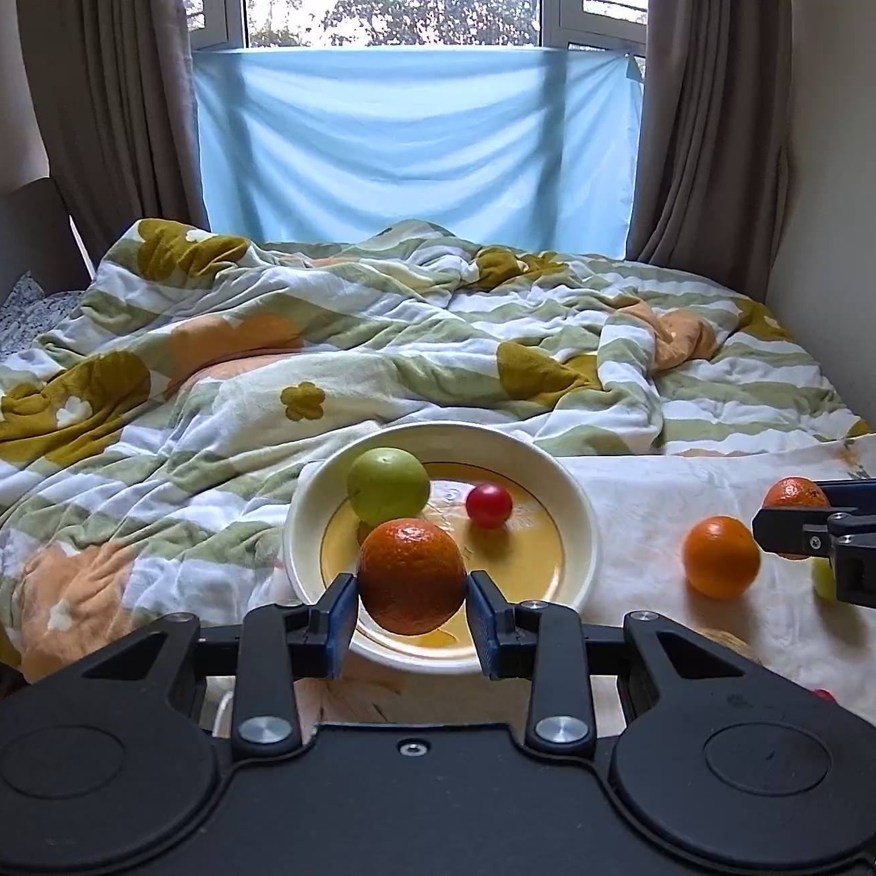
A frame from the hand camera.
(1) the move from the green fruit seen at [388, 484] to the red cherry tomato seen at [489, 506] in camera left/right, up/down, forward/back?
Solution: right: 6.4 centimetres, then down: 1.4 centimetres, then forward: 1.0 centimetres
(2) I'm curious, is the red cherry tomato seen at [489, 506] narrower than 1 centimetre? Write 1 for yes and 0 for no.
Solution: 0
